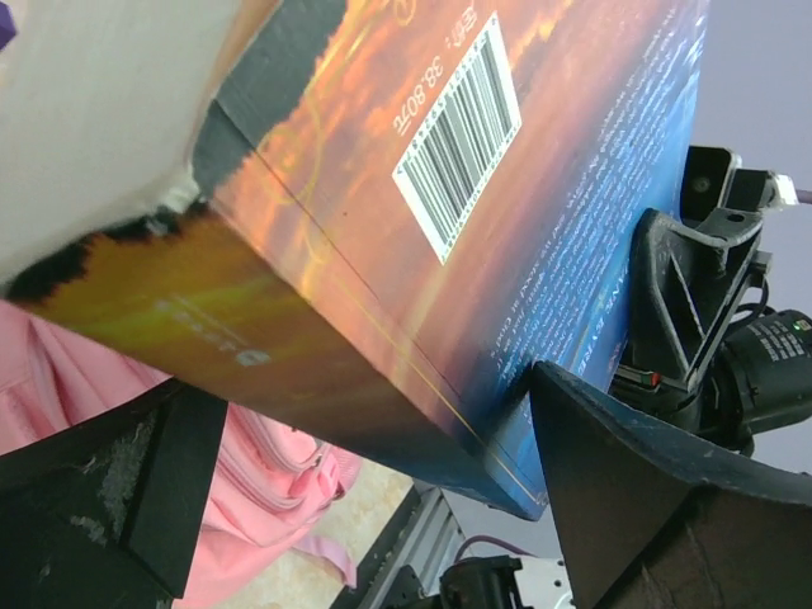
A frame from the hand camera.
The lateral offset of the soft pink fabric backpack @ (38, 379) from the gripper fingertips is 18.2 cm left.
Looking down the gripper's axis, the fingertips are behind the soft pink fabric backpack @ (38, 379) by 7.7 cm.
